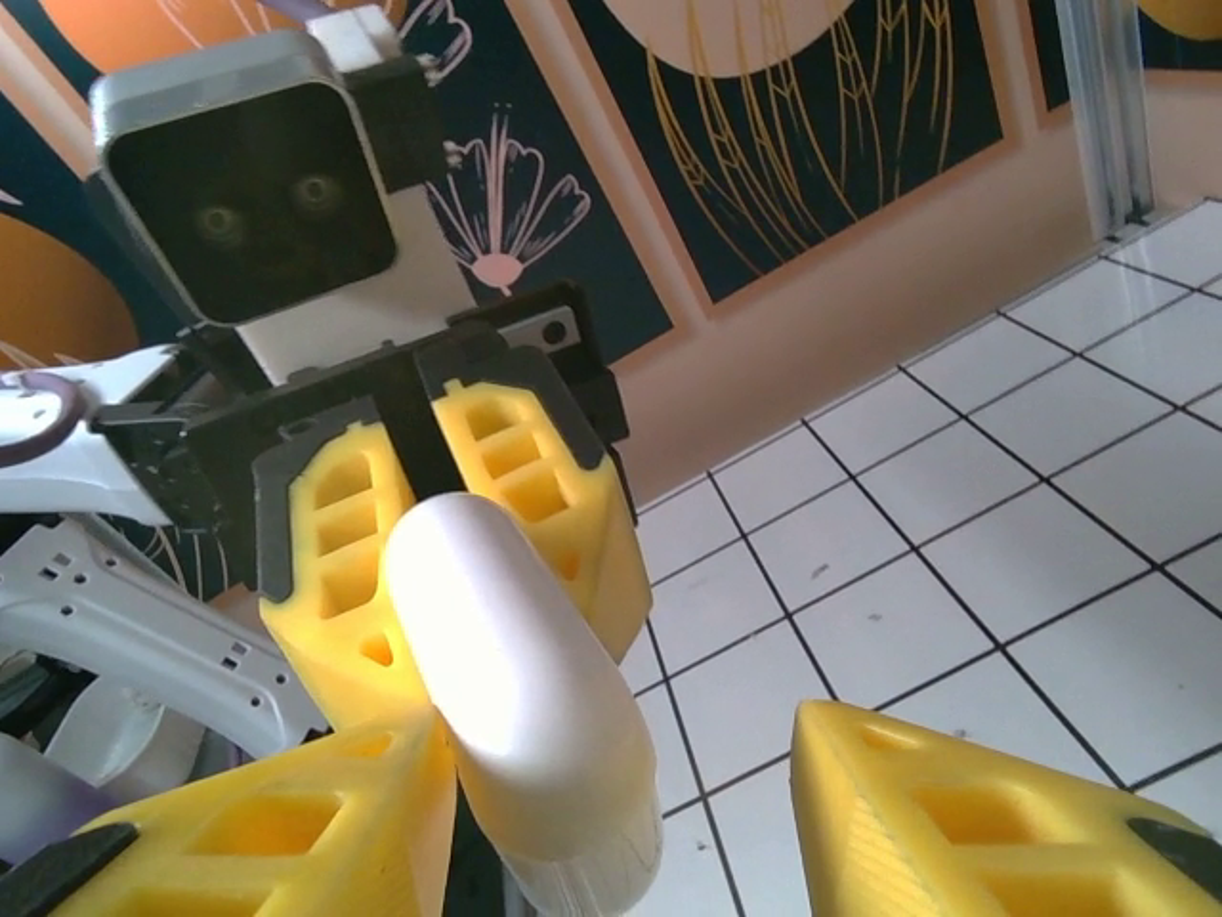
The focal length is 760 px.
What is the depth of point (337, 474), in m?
0.14
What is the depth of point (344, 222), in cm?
14.3
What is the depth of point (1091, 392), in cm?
55.7
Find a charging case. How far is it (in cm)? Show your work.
Position in the image: (508, 669)
Endpoints: (451, 735), (619, 671)
Apparent span = √((619 − 451)² + (735 − 671)²) = 180 px
Real span ≈ 2.1 cm
Distance = focal length × real span / apparent span = 760 × 2.1 / 180 = 8.9 cm
